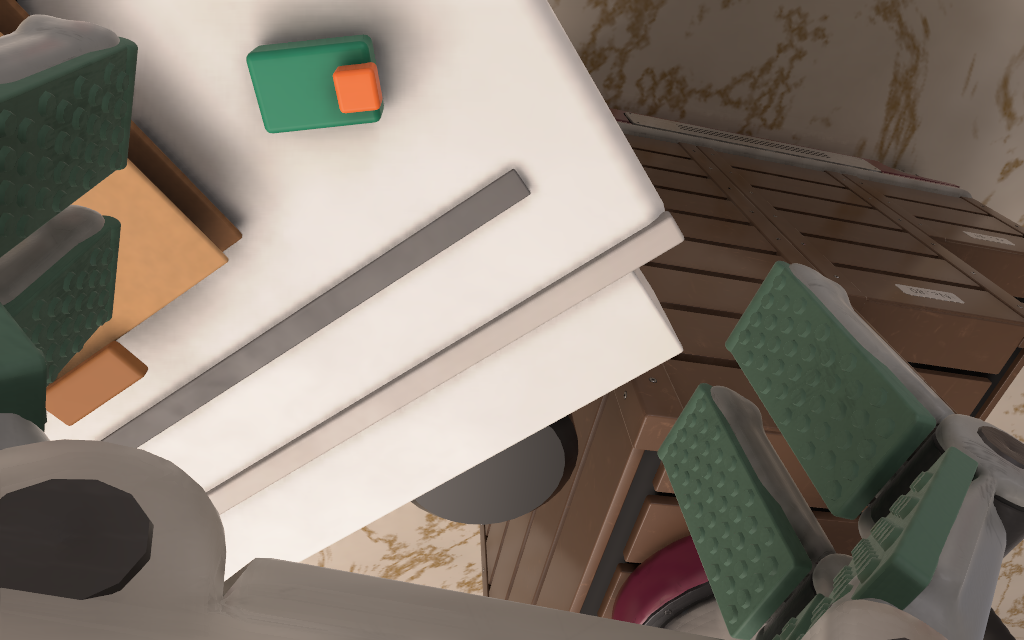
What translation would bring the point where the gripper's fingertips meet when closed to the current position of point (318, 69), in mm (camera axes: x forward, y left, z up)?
(144, 64, 92)

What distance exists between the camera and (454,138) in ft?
1.020

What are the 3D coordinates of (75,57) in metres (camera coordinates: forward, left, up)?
(0.090, 0.057, 0.034)

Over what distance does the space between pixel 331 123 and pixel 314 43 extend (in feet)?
0.101

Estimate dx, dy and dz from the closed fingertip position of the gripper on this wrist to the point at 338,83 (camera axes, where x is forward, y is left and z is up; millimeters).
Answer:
(137, 55, 84)

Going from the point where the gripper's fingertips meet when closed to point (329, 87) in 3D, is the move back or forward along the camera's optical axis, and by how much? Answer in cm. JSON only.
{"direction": "forward", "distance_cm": 14.8}

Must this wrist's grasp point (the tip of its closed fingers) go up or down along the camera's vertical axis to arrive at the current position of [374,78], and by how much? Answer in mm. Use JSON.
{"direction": "up", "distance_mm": 86}

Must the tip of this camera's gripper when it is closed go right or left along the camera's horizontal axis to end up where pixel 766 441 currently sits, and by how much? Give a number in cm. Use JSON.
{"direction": "right", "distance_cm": 6.1}

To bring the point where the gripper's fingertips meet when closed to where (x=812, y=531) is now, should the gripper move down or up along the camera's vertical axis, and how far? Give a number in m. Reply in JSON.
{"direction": "down", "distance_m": 0.041}

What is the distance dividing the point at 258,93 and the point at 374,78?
0.160 feet

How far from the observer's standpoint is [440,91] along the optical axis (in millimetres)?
300

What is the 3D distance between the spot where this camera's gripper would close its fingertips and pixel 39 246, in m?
0.064

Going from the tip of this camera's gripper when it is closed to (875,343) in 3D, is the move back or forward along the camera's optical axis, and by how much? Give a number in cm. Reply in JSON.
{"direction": "back", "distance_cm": 2.1}

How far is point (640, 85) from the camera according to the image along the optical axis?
117.5 centimetres

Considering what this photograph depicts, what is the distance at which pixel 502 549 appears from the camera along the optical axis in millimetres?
815

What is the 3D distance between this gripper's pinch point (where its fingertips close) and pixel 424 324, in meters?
0.235

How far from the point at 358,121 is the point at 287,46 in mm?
38

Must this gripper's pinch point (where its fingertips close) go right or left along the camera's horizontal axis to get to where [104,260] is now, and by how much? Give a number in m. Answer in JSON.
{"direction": "left", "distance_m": 0.056}

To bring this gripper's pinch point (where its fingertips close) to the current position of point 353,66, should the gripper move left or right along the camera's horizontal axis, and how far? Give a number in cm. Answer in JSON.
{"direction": "left", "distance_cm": 5.0}

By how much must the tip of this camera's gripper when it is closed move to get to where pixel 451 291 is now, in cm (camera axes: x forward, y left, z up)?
(22.3, 1.9, 0.8)
